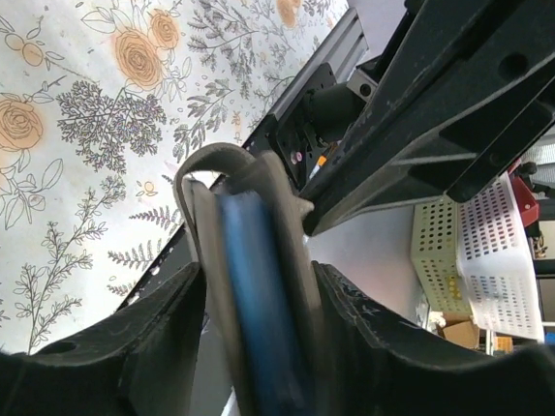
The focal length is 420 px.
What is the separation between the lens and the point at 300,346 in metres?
0.110

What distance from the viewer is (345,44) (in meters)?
0.644

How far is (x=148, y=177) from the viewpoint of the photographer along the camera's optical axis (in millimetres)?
284

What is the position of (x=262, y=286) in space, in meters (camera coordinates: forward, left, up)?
(0.113, 0.004, -0.022)

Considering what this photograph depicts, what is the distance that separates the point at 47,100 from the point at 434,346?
238 millimetres

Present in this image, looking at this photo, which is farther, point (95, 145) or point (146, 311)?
point (95, 145)

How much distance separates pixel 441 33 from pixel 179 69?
23.6 cm

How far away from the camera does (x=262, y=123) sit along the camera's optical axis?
41.9 cm

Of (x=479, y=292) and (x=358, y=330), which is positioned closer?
(x=358, y=330)

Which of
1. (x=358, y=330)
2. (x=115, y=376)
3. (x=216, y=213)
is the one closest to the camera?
(x=115, y=376)

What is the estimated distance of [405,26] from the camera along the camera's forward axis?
17.6cm

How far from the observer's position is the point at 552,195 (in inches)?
49.68

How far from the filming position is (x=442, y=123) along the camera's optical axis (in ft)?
0.430

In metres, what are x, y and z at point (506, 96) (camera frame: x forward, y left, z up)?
(0.148, -0.080, 0.039)

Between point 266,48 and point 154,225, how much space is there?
25.2cm

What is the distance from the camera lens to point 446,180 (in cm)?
17.5

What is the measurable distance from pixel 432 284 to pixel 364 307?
30.41 inches

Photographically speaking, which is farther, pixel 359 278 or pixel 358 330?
pixel 359 278

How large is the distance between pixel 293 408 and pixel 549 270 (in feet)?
19.584

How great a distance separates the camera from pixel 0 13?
0.215 metres

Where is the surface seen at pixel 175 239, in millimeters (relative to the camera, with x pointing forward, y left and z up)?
(298, 74, -23)

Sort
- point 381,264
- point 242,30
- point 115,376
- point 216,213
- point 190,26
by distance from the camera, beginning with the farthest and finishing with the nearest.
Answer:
point 381,264
point 242,30
point 190,26
point 216,213
point 115,376

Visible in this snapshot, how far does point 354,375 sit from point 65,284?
0.192m
